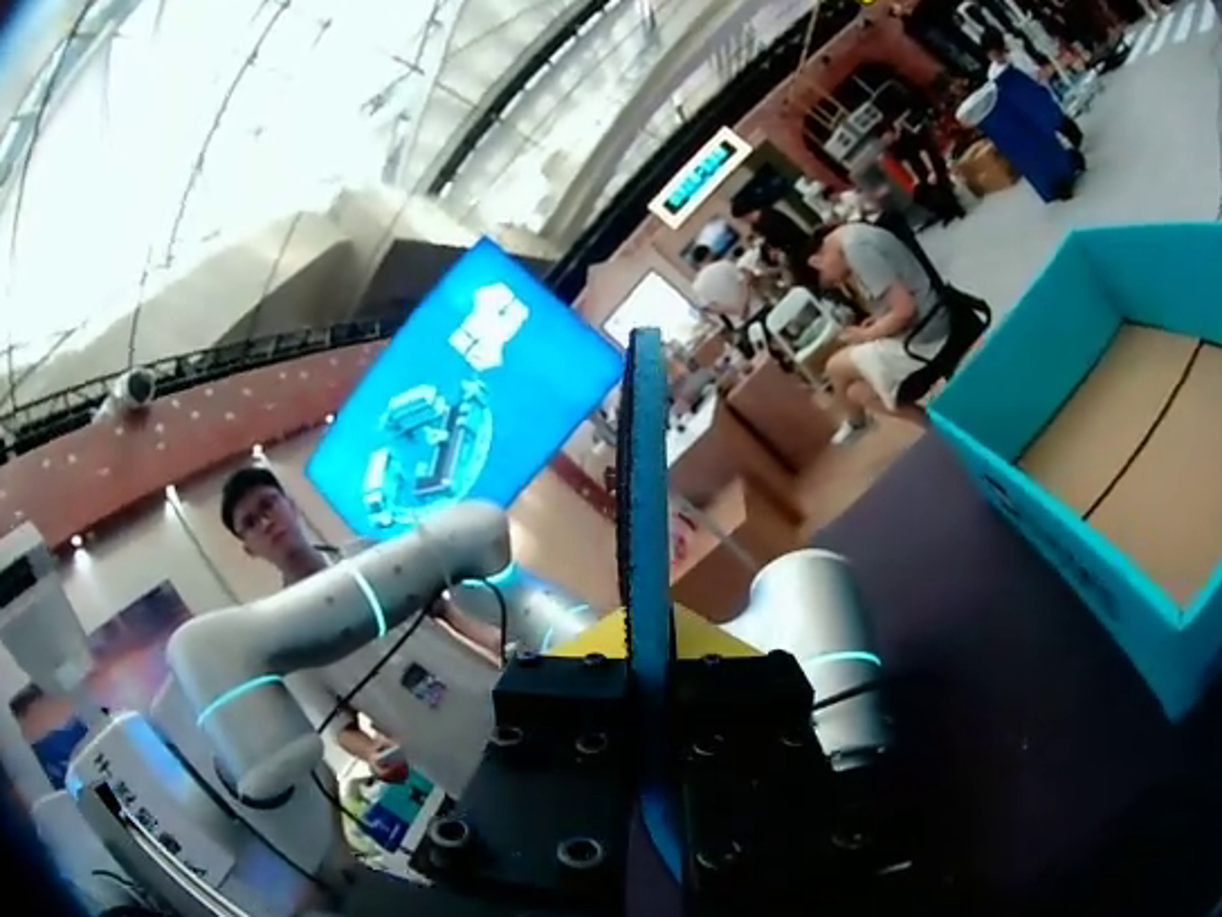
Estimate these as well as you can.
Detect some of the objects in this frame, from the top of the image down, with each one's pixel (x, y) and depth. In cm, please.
1. black cap: [746, 201]; 599.2 cm
2. white chair: [800, 324]; 358.5 cm
3. large blue screen: [488, 374]; 135.2 cm

